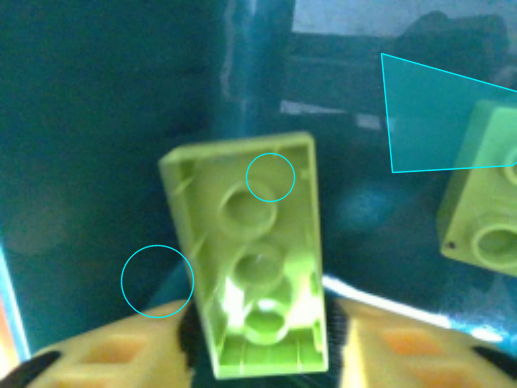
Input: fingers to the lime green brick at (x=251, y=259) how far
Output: 0.8 in
